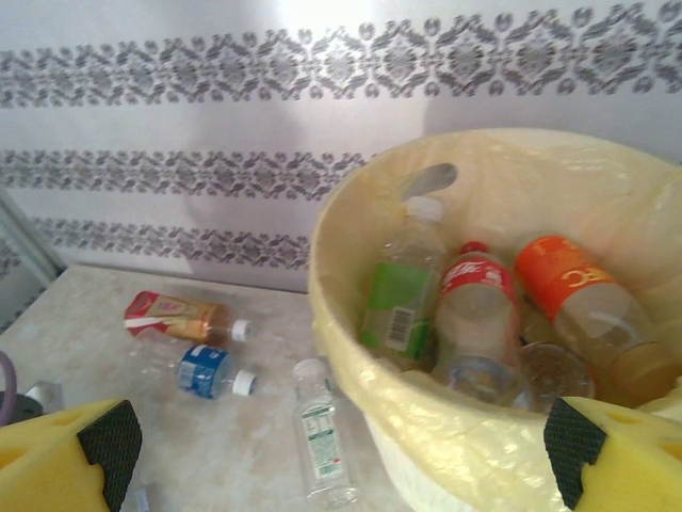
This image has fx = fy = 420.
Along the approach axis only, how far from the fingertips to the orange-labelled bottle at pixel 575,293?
20.0 centimeters

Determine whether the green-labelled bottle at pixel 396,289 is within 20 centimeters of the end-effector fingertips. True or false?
false

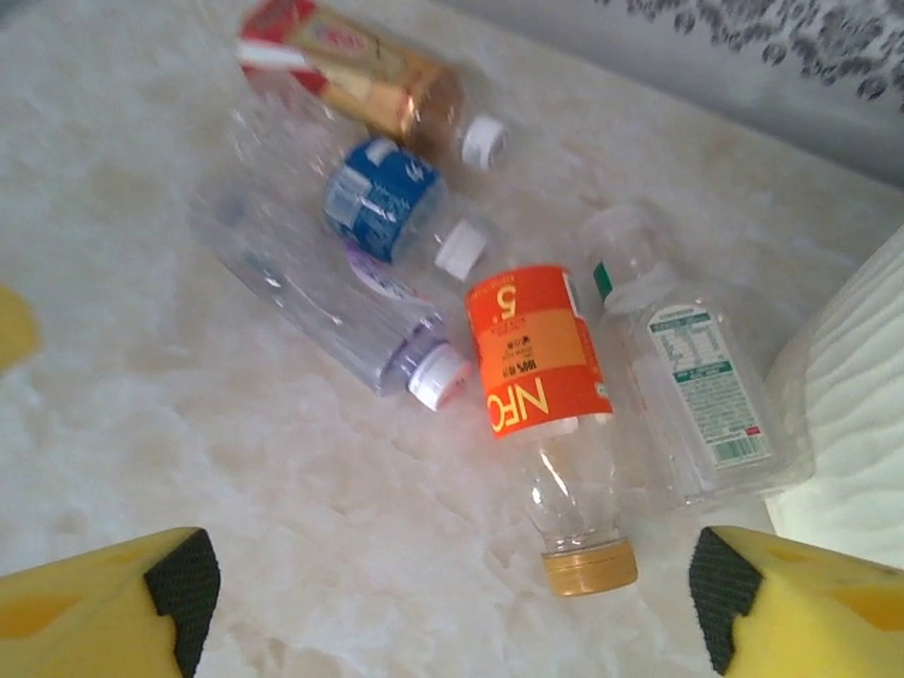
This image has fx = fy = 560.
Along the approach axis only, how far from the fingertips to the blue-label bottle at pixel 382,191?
23.5 centimeters

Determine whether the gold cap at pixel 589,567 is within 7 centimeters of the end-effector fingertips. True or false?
false

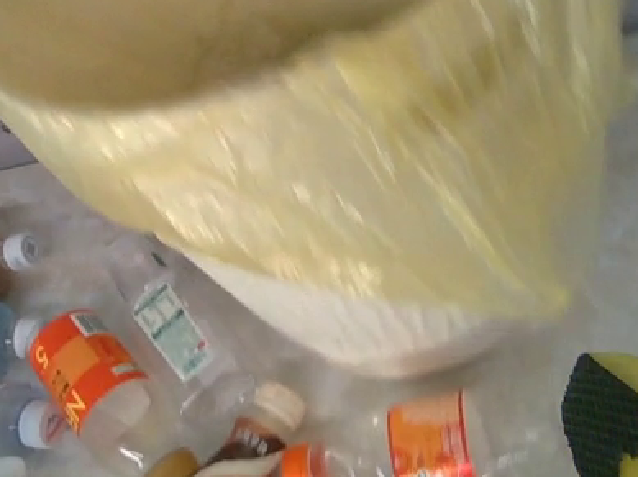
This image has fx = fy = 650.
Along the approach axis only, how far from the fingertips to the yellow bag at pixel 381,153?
8.6 centimeters

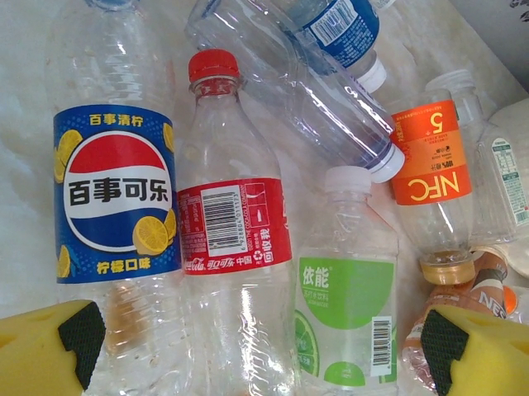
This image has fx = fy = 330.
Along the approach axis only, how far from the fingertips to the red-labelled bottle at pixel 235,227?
7.0 centimeters

